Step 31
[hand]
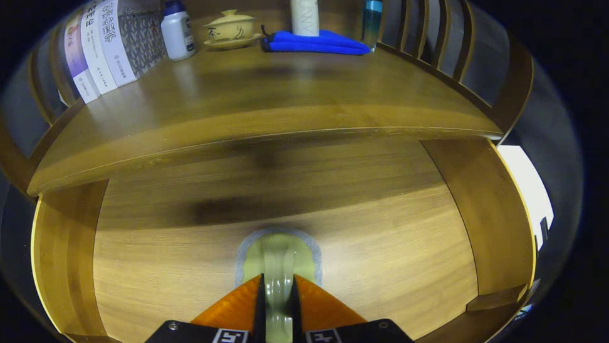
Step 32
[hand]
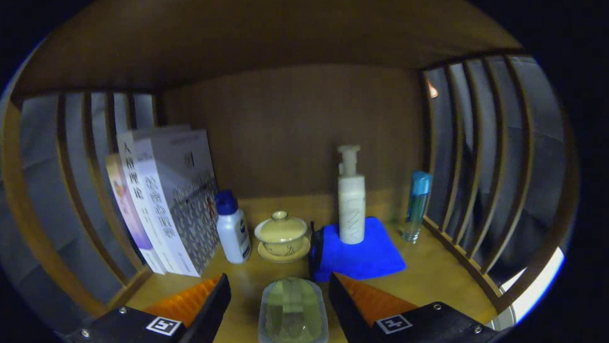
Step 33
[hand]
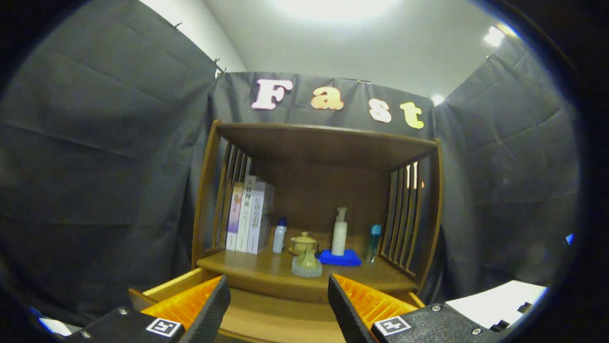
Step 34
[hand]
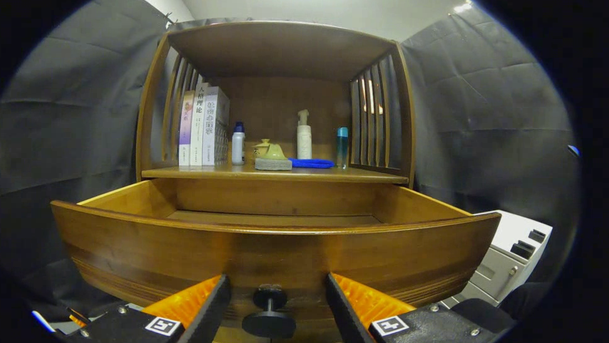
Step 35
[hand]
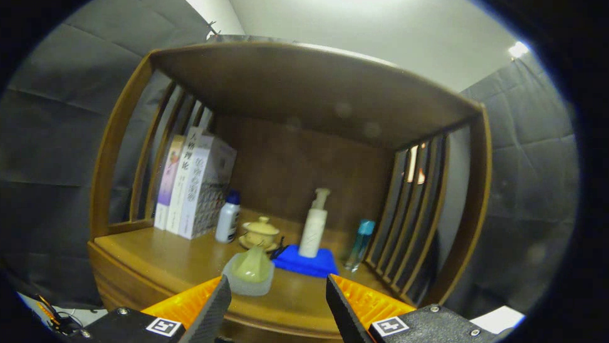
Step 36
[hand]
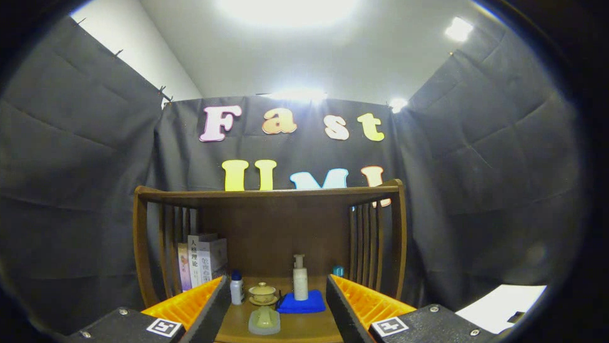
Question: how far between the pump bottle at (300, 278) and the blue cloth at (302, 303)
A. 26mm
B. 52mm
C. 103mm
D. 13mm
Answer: C

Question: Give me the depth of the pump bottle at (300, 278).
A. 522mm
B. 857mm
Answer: A

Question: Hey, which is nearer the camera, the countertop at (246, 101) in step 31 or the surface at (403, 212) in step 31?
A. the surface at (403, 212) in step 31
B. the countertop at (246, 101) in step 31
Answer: B

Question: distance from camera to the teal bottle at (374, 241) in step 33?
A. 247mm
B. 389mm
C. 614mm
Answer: C

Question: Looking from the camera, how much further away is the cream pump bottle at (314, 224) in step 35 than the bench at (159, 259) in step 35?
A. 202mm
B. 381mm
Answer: A

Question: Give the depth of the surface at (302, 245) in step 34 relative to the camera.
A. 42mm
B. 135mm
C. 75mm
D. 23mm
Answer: B

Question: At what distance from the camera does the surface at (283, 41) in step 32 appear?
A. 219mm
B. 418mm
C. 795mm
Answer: A

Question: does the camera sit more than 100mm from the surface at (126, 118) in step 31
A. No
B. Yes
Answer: B

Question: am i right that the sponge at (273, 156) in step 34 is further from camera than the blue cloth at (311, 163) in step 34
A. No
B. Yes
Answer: A

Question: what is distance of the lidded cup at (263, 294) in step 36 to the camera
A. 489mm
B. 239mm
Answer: A

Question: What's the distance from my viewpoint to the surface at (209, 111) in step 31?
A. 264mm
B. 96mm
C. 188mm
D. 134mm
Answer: D

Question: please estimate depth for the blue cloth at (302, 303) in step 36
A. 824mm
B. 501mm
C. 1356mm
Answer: B

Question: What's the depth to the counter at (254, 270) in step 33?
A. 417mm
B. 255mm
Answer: A

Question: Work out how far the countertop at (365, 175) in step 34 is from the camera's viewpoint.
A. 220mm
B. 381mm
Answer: B

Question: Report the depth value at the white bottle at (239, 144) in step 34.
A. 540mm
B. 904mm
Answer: A

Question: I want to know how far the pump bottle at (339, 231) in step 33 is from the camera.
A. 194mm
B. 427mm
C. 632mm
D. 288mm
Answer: C

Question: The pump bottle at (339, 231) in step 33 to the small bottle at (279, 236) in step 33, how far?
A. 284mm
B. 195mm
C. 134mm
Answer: B

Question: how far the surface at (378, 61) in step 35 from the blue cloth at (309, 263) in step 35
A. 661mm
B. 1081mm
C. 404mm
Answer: C

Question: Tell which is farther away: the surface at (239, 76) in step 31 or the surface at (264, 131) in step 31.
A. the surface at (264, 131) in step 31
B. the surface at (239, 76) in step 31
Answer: B

